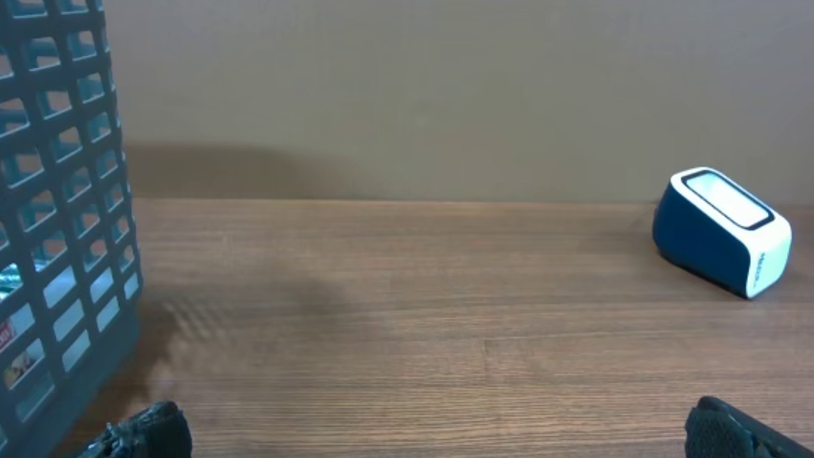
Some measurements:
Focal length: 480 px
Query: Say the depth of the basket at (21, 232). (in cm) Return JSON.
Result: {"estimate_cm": 22.2}
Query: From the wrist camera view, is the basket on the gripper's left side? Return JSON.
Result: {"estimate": true}
